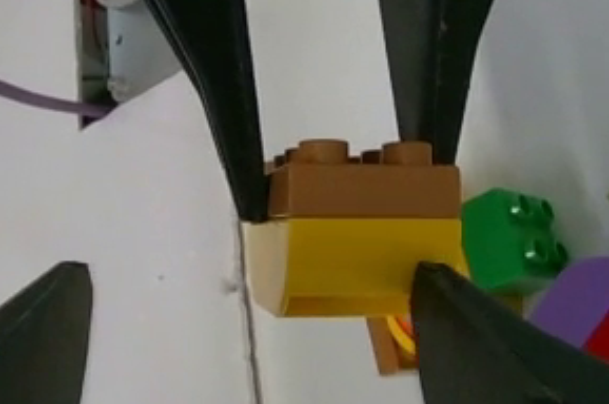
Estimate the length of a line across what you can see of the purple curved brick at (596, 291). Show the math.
Physical span ≈ 1.7 cm
Edges: (577, 259), (608, 309)
Span in the image = √((608 − 577)² + (309 − 259)²) = 59 px
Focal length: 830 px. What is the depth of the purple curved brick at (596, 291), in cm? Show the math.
Depth = focal length × physical span / span in the image = 830 × 1.7 / 59 = 23.9 cm
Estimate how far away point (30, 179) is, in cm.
56.3
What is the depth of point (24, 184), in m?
0.569
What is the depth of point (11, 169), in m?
0.586
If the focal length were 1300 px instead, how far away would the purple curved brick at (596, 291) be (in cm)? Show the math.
Depth = focal length × physical span / span in the image = 1300 × 1.7 / 59 = 37.5 cm
